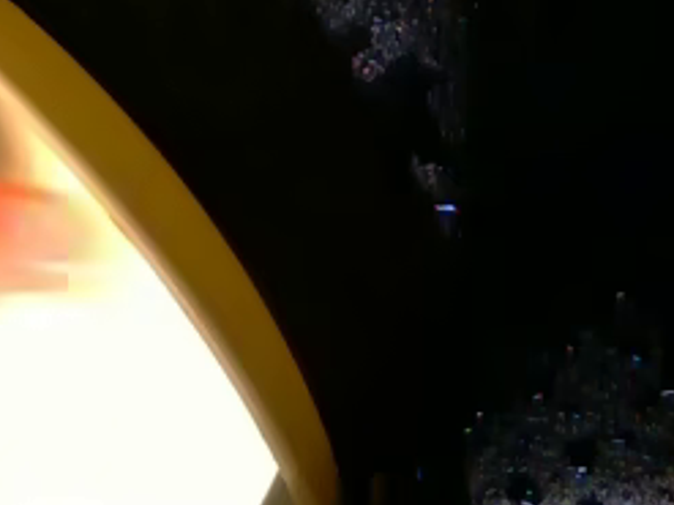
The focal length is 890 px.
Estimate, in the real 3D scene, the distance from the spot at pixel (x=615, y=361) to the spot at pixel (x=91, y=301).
5.8cm
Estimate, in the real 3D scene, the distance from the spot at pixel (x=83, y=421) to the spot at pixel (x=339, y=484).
3.8cm
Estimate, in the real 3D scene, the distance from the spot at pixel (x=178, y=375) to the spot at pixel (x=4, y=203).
2.8cm
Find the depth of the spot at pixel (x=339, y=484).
9.3cm
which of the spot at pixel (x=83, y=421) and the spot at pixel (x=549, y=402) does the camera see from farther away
the spot at pixel (x=83, y=421)
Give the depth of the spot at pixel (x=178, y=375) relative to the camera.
10.3cm
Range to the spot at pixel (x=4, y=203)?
10.2cm
